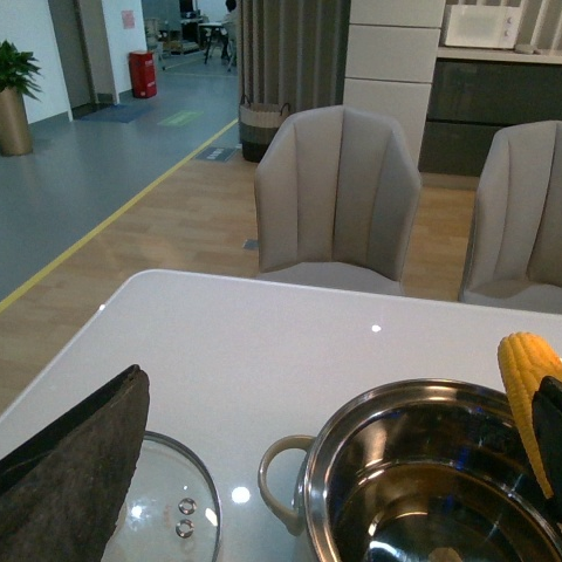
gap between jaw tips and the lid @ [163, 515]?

Around 43 cm to the lid @ [163, 515].

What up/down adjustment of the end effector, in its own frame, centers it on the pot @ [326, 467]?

It's 23 cm down.

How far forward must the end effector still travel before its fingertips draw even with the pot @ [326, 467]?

Looks like 16 cm.

